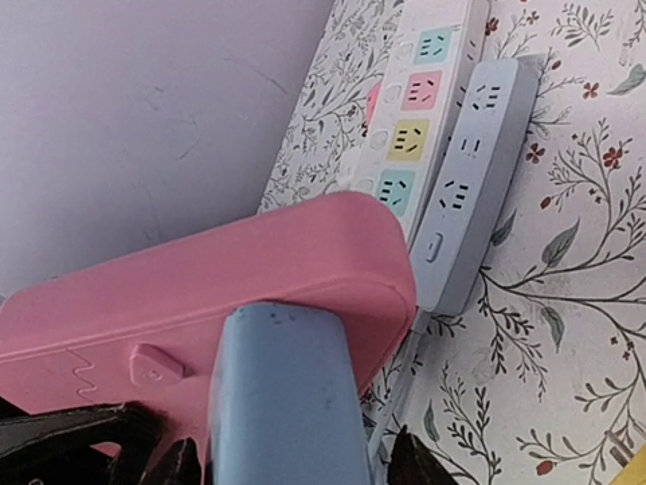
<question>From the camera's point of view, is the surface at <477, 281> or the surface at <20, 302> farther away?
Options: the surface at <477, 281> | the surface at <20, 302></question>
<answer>the surface at <477, 281></answer>
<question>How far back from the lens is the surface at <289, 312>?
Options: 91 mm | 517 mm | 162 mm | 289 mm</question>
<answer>91 mm</answer>
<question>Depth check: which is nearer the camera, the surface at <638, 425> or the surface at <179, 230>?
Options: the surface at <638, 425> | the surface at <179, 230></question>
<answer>the surface at <638, 425></answer>
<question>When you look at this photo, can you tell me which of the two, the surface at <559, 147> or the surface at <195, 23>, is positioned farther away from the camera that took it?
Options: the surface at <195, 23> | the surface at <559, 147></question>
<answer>the surface at <195, 23></answer>
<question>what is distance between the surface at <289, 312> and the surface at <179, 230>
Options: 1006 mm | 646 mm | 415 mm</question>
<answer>646 mm</answer>
